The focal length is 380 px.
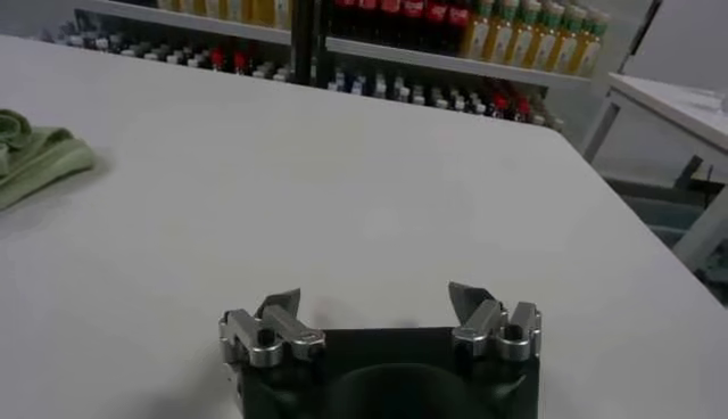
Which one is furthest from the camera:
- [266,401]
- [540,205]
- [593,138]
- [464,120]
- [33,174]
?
[593,138]

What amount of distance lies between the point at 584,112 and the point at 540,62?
0.338 metres

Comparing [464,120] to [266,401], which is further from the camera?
[464,120]

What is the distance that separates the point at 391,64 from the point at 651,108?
846 millimetres

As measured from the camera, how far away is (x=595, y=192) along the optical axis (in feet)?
1.439

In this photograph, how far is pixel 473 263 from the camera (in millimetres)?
303

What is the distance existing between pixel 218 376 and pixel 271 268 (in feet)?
0.274

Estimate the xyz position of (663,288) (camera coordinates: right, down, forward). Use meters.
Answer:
(0.250, 0.063, 0.316)

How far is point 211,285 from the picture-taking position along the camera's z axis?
24.6 cm

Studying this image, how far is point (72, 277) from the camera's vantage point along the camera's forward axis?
0.765 feet

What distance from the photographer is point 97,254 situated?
25.2cm

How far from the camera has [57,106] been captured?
16.01 inches

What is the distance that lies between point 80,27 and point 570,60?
1719mm

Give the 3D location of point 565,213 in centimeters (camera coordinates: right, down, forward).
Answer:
(20.5, -0.1, 39.0)

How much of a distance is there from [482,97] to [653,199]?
4.873 ft

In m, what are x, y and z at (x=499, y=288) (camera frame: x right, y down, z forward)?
(0.099, 0.056, 0.285)

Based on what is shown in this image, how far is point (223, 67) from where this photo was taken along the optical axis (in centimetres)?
126.4

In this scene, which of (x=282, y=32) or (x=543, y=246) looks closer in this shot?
(x=543, y=246)

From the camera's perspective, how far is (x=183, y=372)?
197mm

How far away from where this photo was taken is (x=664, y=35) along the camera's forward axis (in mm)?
1639

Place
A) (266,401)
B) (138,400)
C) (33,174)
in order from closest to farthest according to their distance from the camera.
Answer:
(266,401) → (138,400) → (33,174)

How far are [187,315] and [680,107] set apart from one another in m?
1.080
